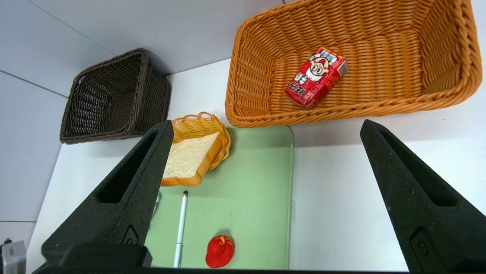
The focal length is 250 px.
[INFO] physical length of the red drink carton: 9 centimeters
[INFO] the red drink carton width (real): 6 centimeters
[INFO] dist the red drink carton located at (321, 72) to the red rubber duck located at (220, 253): 30 centimeters
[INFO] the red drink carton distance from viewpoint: 36 centimeters
